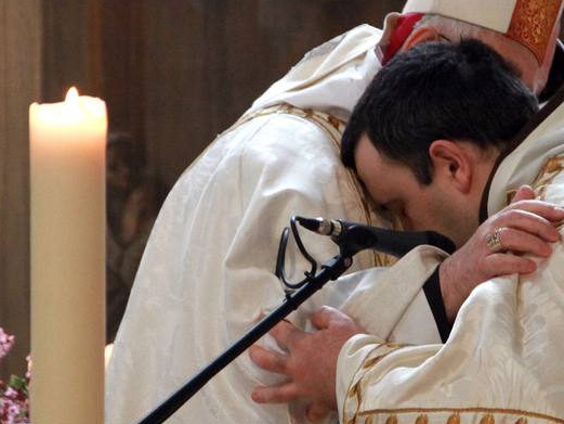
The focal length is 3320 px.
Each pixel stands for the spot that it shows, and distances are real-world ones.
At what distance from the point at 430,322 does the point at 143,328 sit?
62 centimetres

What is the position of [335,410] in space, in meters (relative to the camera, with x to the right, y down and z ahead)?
(0.07, 0.25, 4.15)

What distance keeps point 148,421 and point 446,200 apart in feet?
5.34

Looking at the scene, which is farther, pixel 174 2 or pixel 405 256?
pixel 174 2

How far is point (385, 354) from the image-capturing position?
3.80 meters

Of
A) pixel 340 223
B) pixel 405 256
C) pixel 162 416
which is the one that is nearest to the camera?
pixel 162 416

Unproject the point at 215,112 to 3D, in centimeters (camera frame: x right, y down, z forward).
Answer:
(-22, -34, 1130)

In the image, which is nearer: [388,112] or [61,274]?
[61,274]

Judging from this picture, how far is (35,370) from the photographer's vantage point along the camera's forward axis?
5.61 ft

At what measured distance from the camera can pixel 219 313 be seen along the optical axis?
4.31m

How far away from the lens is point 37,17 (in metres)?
10.7

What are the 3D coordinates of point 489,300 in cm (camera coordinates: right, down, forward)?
(23, 10, 365)

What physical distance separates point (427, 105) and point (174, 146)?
6869 mm

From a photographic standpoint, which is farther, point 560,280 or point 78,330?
point 560,280

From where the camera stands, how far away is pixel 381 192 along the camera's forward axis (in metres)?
4.46

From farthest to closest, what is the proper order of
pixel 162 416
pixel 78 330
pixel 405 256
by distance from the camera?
1. pixel 405 256
2. pixel 162 416
3. pixel 78 330

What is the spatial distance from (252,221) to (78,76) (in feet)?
21.3

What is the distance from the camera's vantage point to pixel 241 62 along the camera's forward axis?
11450 millimetres

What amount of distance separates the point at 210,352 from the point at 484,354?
0.78 meters

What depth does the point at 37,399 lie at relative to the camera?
1.69 m

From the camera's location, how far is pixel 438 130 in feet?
13.9

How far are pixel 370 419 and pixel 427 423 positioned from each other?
0.12m

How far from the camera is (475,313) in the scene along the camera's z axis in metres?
3.64
